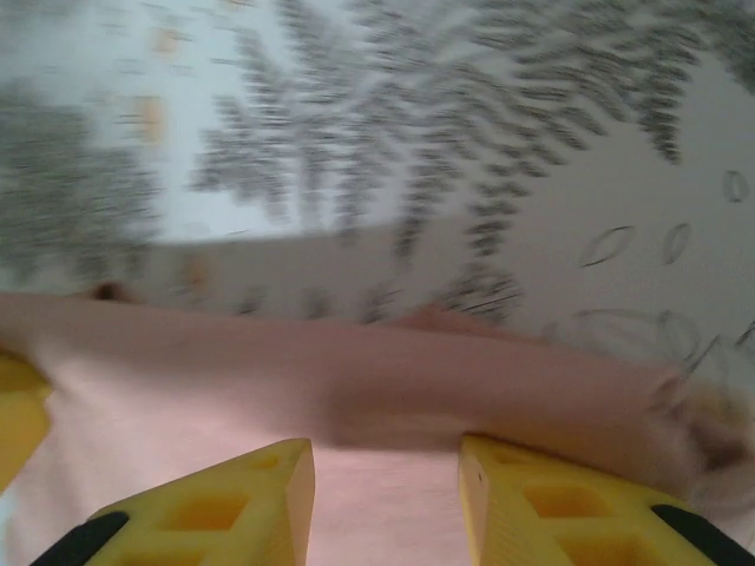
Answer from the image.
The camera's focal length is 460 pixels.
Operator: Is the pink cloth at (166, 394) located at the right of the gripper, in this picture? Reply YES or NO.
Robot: NO
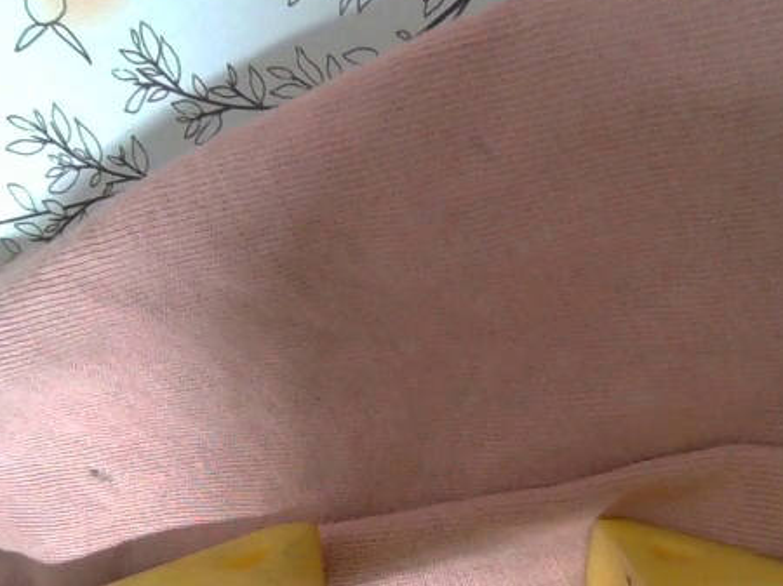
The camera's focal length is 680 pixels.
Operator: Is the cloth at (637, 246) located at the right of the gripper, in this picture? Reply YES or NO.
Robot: YES
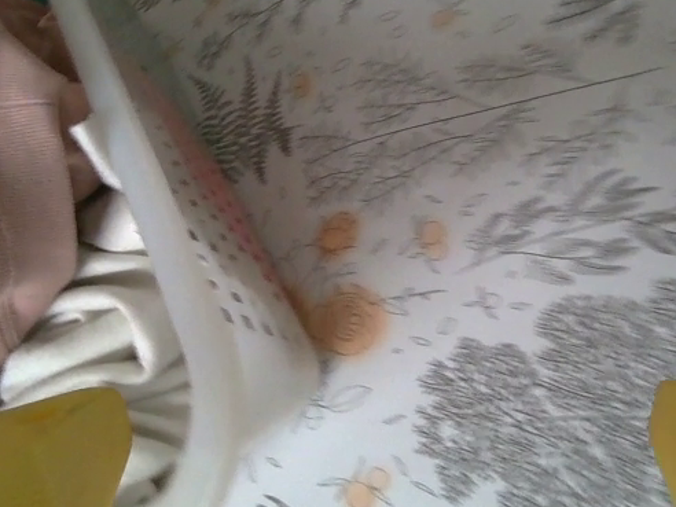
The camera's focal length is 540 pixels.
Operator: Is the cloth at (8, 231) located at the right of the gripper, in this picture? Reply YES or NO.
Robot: NO
